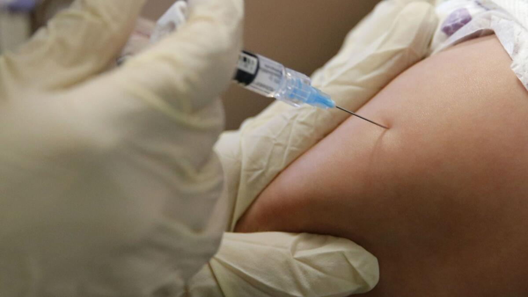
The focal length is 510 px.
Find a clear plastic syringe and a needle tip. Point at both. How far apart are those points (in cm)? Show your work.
Clear plastic syringe: pixel (282, 83), depth: about 11.0 cm
Needle tip: pixel (361, 117), depth: about 12.5 cm
Difference across the image: about 2.1 cm
Depth difference = 12.5 - 11.0 = 1.5 cm
Straight-line distance = sqrt(difference across the image^2 + depth difference^2) = sqrt(2.1^2 + 1.5^2) = 2.6 cm
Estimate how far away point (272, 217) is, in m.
0.135
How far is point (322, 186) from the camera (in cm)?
12.5
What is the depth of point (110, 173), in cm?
8.4
